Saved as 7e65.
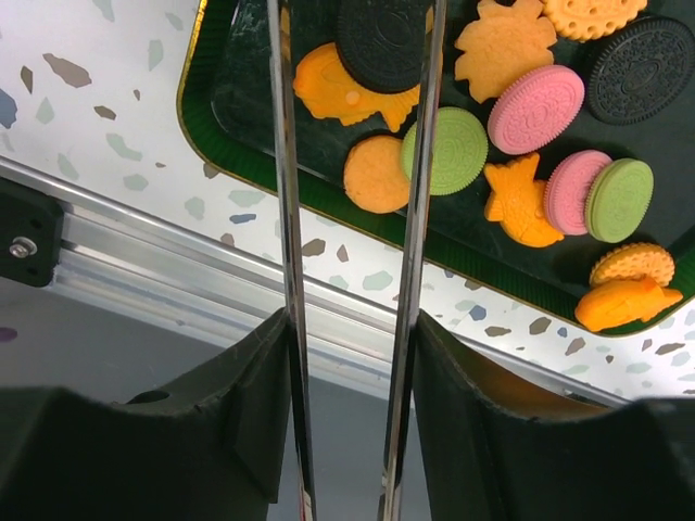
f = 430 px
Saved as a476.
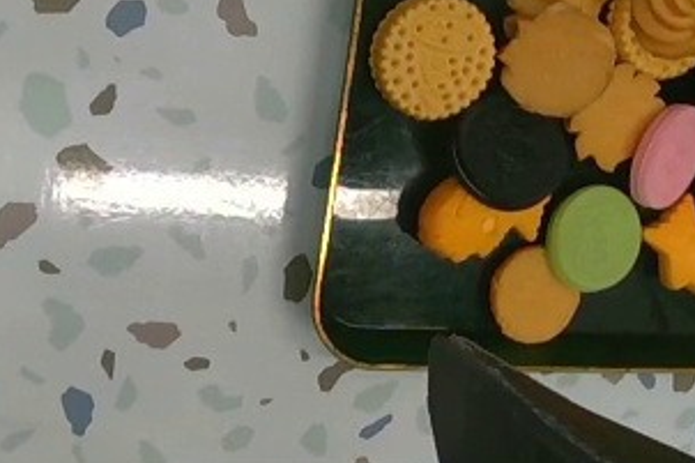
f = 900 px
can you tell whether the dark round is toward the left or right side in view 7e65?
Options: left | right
right
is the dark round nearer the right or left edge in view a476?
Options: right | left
right
